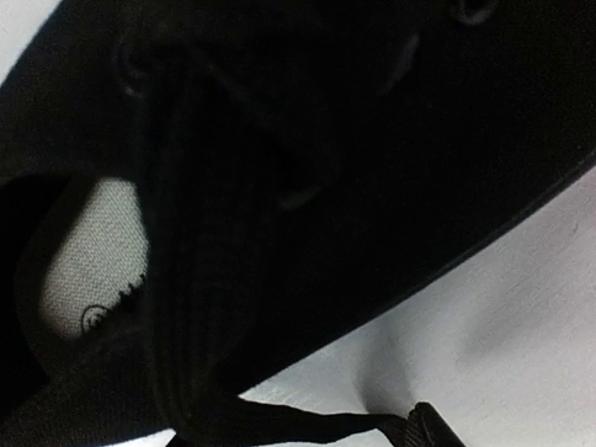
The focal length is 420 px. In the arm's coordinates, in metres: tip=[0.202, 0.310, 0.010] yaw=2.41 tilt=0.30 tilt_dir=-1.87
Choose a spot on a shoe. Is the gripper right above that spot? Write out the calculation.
Shoe: at (467, 59)
Spot straight below the gripper: (330, 388)
Offset right in the image: about 0.023 m
Offset up in the image: about 0.077 m
Image right, in the arm's axes = (cos(yaw), sin(yaw)) = (cos(2.41), sin(2.41)) = (-0.744, 0.668)
Image up, in the arm's axes = (-sin(yaw), cos(yaw)) = (-0.668, -0.744)
Move = offset right * image right + offset up * image up = 0.023 * (-0.744, 0.668) + 0.077 * (-0.668, -0.744) = (-0.069, -0.042) m
New position = tip + move = (0.202, 0.310) + (-0.069, -0.042) = (0.133, 0.268) m
Distance to move = sqrt((-0.069)^2 + (-0.042)^2) = 0.081 m
Lined up (within 0.02 m)? 0.081 >= 0.02, so no
